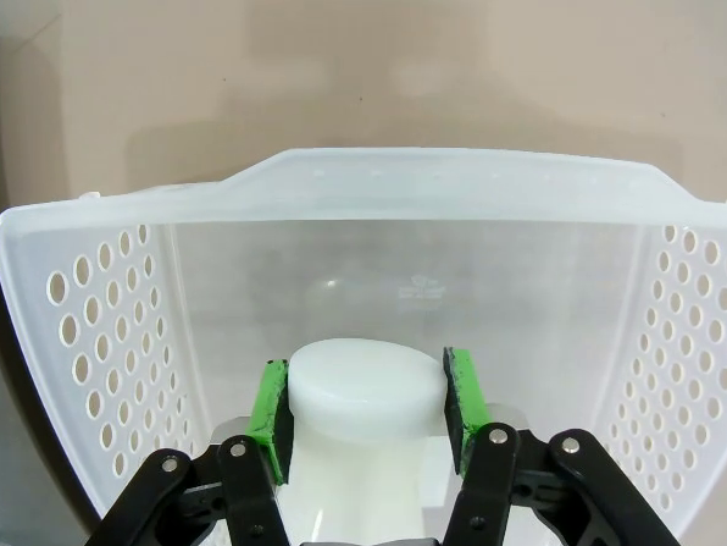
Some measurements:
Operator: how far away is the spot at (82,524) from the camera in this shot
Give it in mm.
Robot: 216 mm
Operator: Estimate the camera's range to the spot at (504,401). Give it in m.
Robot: 0.182 m
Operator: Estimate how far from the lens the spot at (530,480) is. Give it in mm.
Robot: 93 mm
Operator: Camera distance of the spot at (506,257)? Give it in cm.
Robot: 15.8 cm
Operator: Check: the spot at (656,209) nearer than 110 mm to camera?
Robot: Yes
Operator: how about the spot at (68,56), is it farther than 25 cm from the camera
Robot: No
